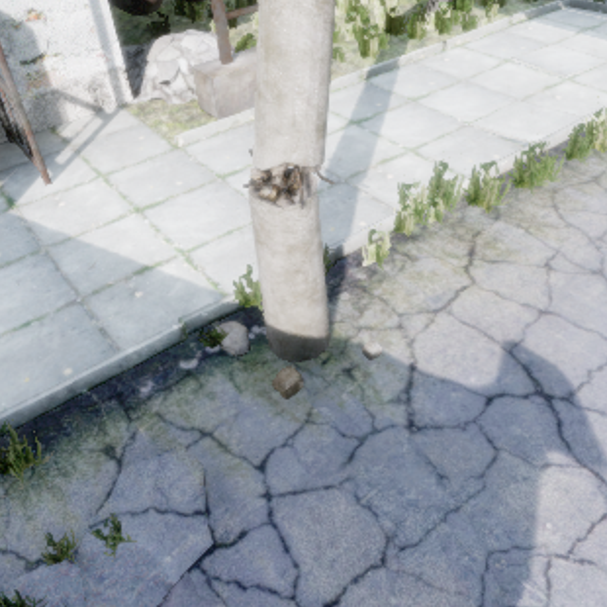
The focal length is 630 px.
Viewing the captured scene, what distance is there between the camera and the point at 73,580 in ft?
12.1

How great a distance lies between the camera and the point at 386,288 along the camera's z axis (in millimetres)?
5406

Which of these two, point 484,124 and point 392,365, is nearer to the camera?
point 392,365

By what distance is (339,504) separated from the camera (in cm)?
394

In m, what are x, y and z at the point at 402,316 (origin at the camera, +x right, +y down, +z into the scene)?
(0.82, 0.09, 5.14)

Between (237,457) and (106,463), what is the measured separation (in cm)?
88

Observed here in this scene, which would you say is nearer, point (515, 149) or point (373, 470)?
point (373, 470)

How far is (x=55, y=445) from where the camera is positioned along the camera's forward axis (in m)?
4.45

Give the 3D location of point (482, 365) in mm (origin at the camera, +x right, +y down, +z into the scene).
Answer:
(1343, 445, 4678)

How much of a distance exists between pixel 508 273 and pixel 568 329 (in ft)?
2.59

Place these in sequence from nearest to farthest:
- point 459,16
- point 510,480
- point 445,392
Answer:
point 510,480, point 445,392, point 459,16

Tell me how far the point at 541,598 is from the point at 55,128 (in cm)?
781

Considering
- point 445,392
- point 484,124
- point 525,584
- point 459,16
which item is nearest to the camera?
point 525,584

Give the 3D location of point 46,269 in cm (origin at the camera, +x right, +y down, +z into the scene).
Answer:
(-243, -35, 599)

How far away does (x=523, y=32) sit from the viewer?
32.6 feet

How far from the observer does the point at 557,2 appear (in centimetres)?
1056

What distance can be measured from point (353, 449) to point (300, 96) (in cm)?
228

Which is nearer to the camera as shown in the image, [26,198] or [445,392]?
[445,392]

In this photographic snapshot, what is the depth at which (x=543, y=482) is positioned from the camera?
3.93 metres

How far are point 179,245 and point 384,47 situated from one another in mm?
5673

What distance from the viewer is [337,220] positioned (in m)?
6.25

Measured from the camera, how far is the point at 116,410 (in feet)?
15.2

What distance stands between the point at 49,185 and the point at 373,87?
451 centimetres
